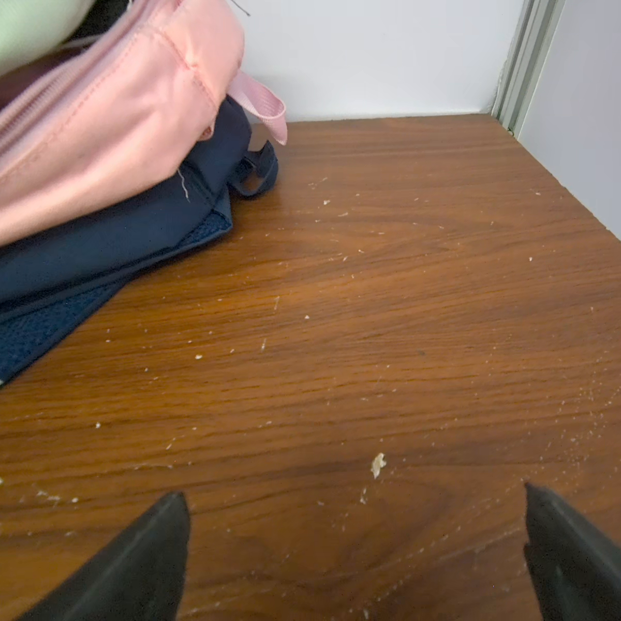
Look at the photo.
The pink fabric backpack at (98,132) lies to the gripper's left.
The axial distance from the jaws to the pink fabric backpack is 13.6 cm.
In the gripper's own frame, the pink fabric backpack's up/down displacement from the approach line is 8.4 cm up.
